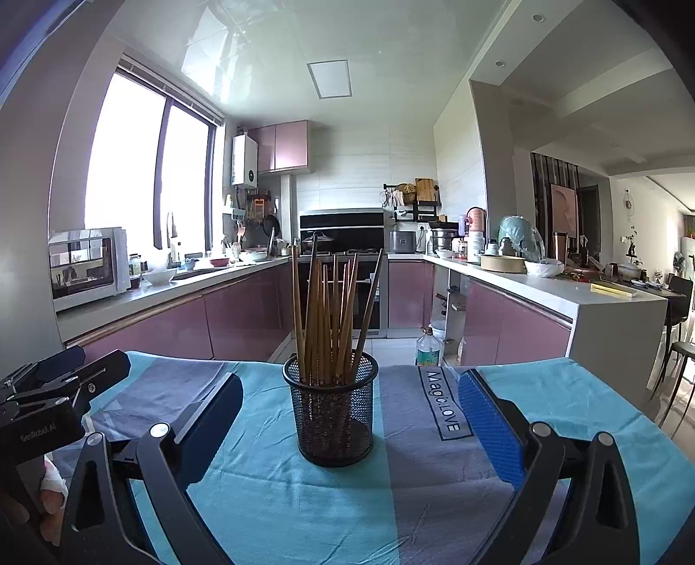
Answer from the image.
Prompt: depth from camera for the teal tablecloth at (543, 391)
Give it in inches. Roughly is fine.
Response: Roughly 12 inches.

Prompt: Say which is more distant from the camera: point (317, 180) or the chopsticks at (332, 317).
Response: Point (317, 180), I'd say.

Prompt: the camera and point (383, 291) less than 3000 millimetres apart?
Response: Yes

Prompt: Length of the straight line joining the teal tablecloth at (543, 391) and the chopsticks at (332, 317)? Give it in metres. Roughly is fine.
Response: I get 0.32 metres.

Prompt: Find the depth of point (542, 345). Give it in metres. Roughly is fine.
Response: Maybe 0.60 metres.

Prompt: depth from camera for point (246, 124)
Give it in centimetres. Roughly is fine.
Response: Depth: 220 centimetres.

